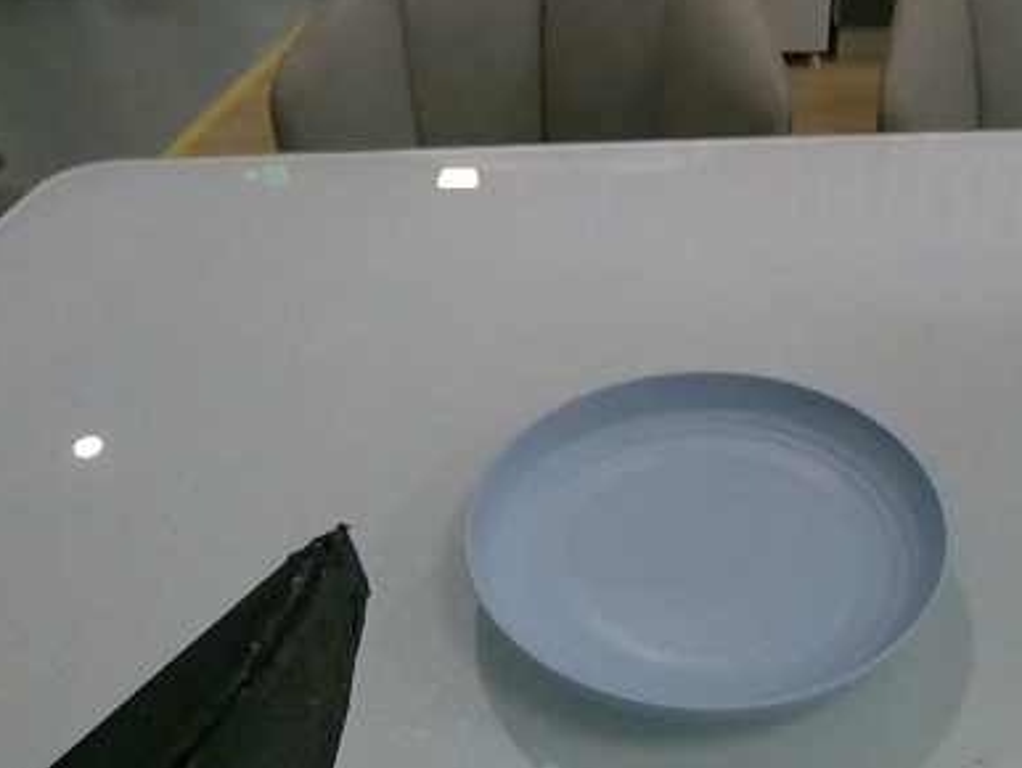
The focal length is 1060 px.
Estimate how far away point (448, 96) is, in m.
1.018
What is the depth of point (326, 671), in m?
0.091
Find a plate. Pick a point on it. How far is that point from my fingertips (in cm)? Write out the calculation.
Where the fingertips would meet: at (758, 517), depth ~ 10.2 cm
Plate: at (702, 544), depth ~ 45.2 cm
Forward = object depth - fingertip depth = 45.2 - 10.2 = 35.0 cm
Right of the fingertips ~ 0.7 cm
Down from the fingertips ~ 8.5 cm
Straight-line distance = sqrt(forward**2 + right**2 + down**2) = sqrt(35.0**2 + 0.7**2 + 8.5**2) = 36.0 cm
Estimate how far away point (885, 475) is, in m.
0.475
